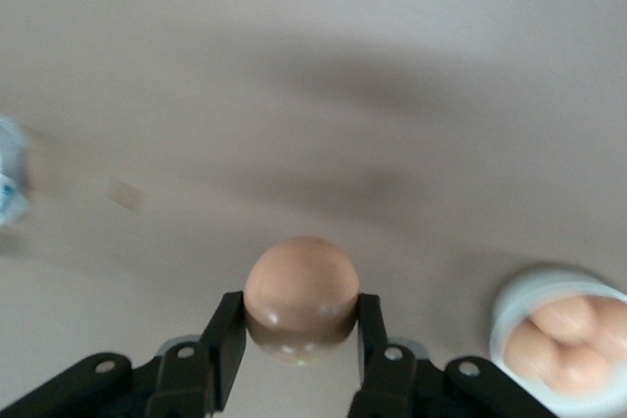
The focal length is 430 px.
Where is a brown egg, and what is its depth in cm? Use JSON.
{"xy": [303, 299], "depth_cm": 14.1}
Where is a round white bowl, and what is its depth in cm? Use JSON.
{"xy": [575, 341], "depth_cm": 33.4}
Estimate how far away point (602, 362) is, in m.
0.322
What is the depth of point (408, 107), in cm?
32.6
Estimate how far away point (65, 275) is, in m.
0.417
